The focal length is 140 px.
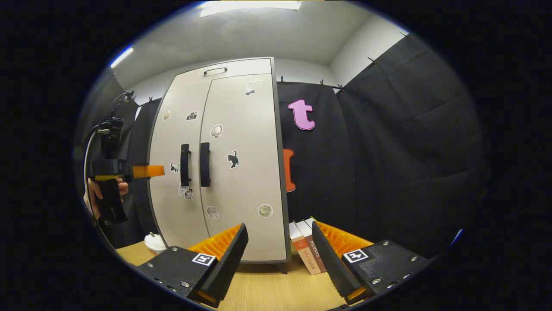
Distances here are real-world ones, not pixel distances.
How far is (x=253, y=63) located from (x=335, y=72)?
6.007 ft

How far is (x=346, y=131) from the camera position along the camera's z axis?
0.944 m

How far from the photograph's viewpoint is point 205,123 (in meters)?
0.422

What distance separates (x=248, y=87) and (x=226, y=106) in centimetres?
12.3

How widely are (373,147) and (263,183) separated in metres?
0.760

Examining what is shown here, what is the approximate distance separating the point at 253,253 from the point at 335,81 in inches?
90.98

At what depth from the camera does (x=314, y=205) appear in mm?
858

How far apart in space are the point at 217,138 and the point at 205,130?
2.38 inches

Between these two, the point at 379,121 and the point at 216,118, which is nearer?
the point at 216,118

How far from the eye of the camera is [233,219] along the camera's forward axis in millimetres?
381

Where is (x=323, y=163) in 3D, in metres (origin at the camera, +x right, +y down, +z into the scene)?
(0.325, 0.034, 0.907)

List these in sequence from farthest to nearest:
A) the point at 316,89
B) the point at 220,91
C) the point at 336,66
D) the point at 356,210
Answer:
the point at 336,66, the point at 316,89, the point at 356,210, the point at 220,91

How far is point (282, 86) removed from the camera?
3.383 ft

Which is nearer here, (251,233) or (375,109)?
(251,233)

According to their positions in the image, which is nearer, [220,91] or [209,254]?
[209,254]

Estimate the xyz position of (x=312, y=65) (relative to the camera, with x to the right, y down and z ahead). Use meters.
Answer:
(0.573, -1.686, 1.657)

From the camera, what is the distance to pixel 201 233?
360mm

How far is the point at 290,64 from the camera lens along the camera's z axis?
1620 mm

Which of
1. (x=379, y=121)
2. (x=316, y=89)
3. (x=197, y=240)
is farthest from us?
(x=316, y=89)

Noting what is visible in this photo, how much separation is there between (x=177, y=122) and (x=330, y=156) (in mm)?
922

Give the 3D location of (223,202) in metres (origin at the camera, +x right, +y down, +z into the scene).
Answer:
(-0.167, 0.156, 0.386)

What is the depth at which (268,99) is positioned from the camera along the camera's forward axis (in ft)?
1.489

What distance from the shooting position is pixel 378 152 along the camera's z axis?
26.97 inches
